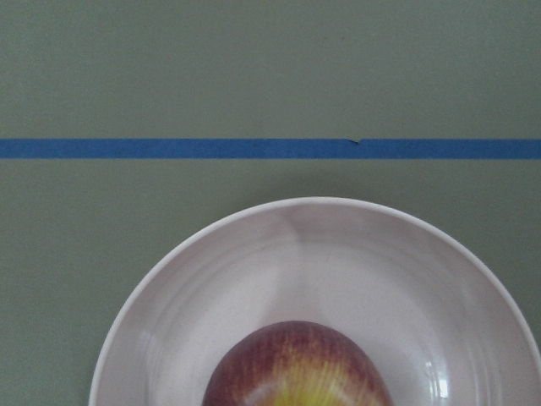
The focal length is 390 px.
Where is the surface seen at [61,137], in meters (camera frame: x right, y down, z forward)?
(-0.105, -0.034, 0.197)

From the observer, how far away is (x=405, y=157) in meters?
0.196

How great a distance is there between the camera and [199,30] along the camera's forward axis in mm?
196

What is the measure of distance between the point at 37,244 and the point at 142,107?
0.286ft

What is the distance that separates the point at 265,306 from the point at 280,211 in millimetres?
50

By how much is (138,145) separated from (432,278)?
156mm

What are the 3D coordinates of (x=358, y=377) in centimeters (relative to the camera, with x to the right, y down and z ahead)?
(2.9, 5.8, 13.0)

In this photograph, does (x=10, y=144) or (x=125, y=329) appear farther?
(x=10, y=144)

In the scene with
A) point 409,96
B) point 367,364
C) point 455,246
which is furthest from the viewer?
point 409,96

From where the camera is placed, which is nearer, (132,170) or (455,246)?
(455,246)

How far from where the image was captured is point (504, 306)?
0.556 ft

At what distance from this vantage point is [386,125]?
196 mm

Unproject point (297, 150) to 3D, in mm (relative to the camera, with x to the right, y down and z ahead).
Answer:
(14, -27, 196)

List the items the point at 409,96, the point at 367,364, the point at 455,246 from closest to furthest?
the point at 367,364 → the point at 455,246 → the point at 409,96

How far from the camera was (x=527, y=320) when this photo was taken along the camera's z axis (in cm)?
19.5

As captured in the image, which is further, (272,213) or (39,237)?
(39,237)

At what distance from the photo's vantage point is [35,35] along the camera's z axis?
19.7cm

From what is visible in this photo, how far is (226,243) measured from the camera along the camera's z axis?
0.579 feet

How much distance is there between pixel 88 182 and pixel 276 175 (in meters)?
0.095

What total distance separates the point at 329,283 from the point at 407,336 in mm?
45

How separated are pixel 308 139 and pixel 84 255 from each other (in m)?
0.127

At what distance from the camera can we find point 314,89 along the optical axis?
0.196 metres

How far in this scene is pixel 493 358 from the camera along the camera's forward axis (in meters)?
0.180
